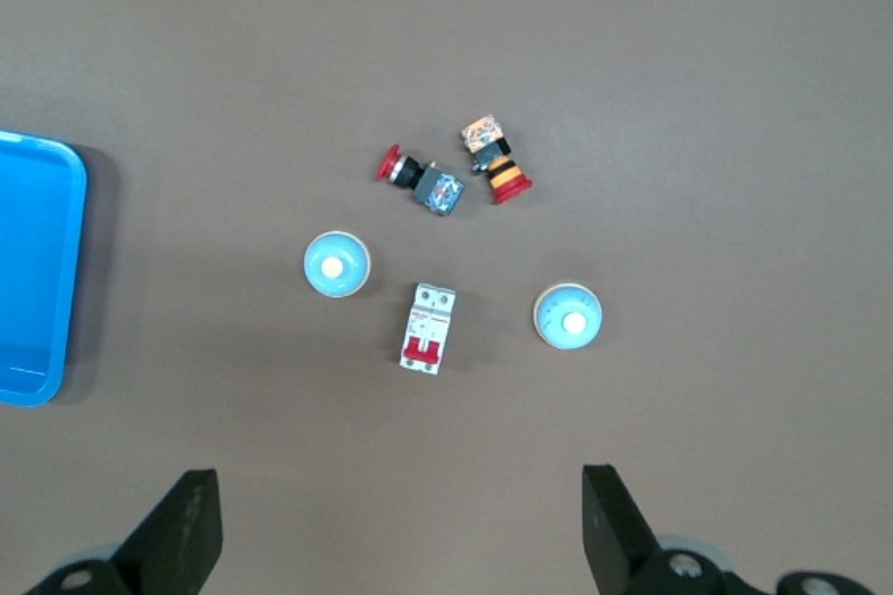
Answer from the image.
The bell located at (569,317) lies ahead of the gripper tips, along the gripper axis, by 39.3 centimetres.
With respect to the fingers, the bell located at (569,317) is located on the right.
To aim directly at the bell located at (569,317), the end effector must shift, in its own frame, down.
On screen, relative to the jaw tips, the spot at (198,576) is lower.
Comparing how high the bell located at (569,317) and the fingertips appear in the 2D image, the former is higher.
